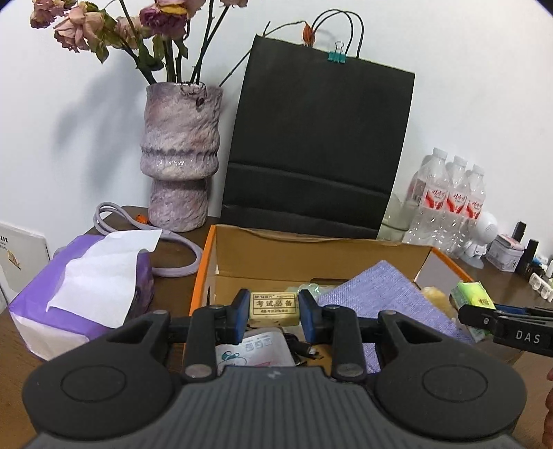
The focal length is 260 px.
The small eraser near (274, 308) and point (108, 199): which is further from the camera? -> point (108, 199)
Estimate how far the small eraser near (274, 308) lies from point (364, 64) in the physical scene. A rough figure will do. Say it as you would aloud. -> fifteen inches
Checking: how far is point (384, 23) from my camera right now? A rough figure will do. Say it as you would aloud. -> fourteen inches
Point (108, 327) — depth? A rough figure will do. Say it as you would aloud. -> six inches
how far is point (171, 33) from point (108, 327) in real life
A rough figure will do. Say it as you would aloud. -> thirteen inches
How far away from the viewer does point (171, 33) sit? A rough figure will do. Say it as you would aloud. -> nine inches
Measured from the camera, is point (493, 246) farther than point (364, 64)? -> yes
